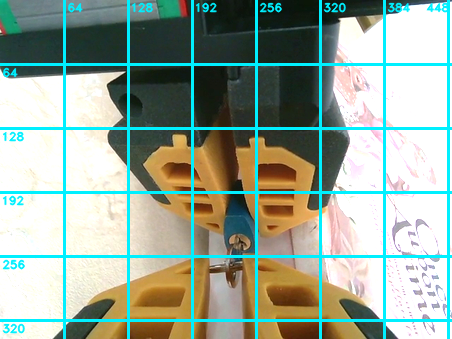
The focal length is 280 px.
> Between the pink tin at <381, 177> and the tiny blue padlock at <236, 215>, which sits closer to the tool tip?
tiny blue padlock
